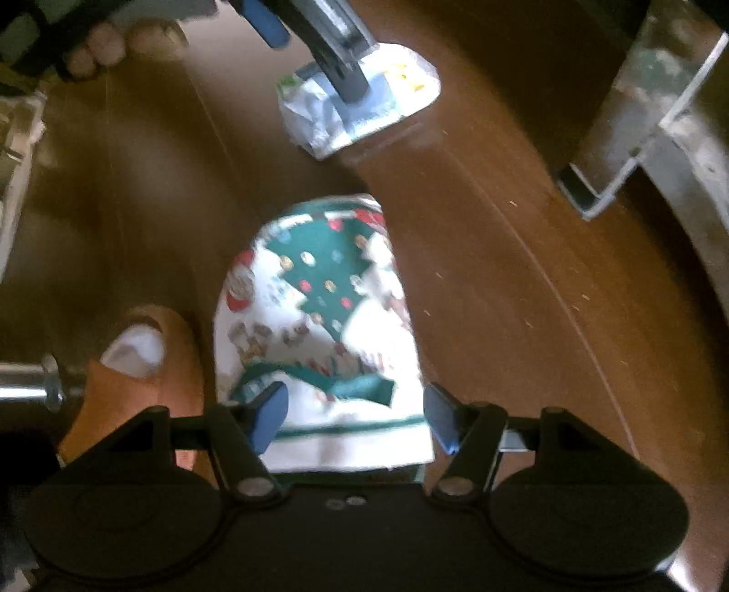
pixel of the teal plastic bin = not visible
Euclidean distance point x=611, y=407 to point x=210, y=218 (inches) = 13.0
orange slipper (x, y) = x=137, y=364
